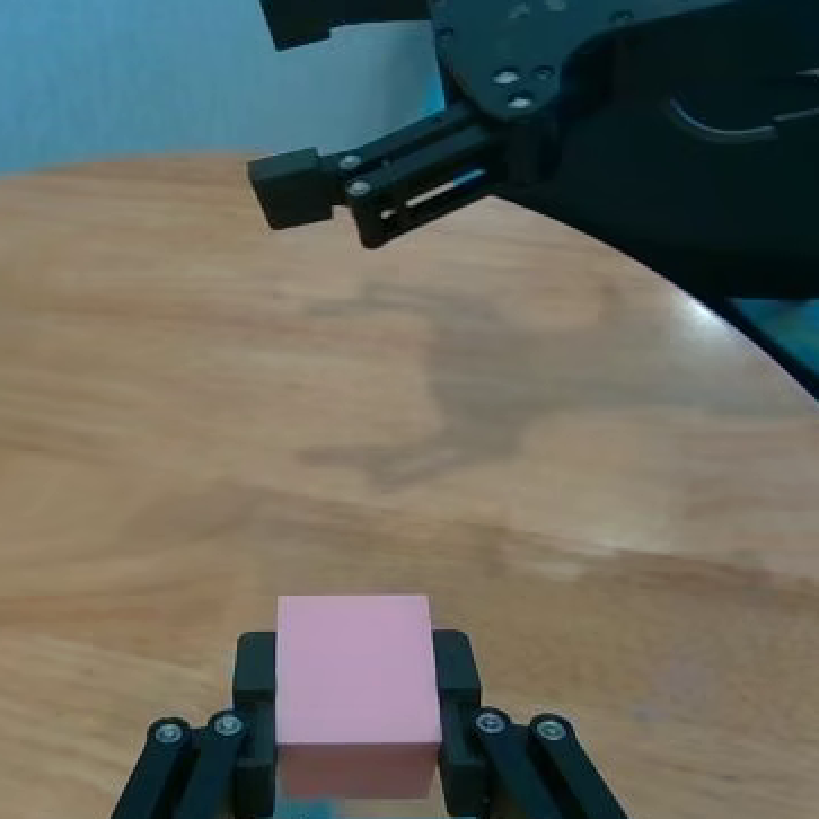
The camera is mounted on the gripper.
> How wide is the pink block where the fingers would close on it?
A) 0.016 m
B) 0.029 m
B
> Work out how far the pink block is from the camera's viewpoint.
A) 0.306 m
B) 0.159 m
B
